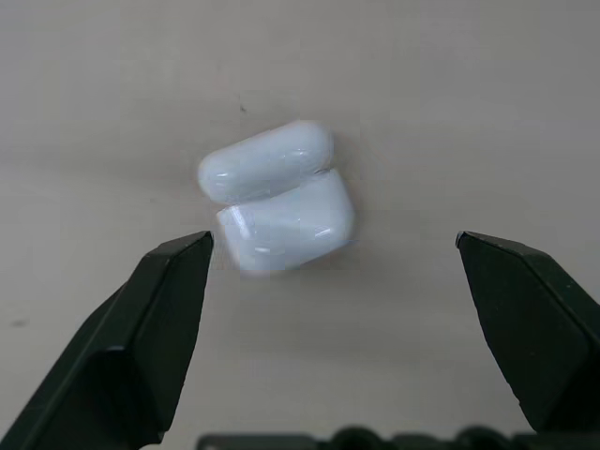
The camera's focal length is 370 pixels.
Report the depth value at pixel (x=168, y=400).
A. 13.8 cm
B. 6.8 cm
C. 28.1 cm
B
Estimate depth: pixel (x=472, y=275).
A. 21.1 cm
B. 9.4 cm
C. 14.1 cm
B
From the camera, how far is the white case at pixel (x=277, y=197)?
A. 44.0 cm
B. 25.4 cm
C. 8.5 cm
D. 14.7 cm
D
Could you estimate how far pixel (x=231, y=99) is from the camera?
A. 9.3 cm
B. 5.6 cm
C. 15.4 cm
C
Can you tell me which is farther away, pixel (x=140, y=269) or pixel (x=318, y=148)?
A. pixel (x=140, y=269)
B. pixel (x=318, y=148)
B
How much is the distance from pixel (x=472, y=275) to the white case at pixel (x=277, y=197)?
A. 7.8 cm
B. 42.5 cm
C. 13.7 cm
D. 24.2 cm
A
